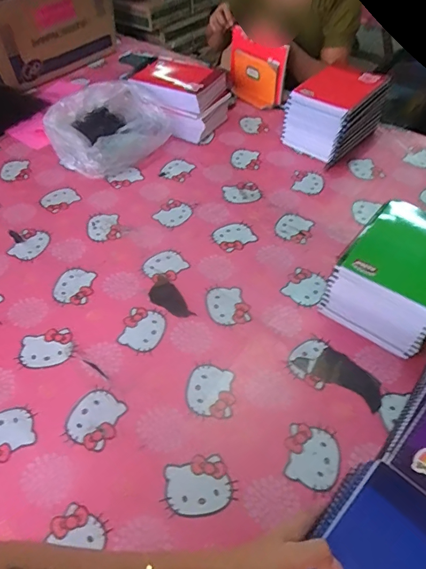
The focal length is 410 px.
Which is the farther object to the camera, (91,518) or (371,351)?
(371,351)

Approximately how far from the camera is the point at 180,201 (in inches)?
35.91

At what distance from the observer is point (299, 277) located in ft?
2.511

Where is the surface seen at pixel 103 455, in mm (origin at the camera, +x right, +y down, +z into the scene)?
(-148, 229, 557)

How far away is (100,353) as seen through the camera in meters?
0.662

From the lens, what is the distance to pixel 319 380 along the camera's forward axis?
618mm

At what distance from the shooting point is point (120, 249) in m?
0.816

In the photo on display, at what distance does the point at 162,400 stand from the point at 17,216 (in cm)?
54.6

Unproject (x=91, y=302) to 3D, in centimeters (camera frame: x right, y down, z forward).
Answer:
(-21.4, 3.2, 73.0)

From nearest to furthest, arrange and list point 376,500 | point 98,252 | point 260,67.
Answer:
point 376,500
point 98,252
point 260,67

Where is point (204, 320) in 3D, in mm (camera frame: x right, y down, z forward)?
(-15, 61, 702)

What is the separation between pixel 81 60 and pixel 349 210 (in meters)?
1.067

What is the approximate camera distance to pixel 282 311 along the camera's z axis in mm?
710

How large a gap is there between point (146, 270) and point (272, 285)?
236 millimetres

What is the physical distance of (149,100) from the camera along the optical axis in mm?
1041

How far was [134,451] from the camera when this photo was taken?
56.0cm

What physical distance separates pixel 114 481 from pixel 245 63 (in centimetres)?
113.9

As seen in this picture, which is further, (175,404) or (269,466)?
(175,404)

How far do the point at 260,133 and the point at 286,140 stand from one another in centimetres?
8.2

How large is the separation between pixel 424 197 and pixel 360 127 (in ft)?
0.777

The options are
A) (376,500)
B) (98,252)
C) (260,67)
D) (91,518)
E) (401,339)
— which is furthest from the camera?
(260,67)

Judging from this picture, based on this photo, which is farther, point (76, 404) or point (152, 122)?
point (152, 122)

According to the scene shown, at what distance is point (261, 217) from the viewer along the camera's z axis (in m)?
0.872
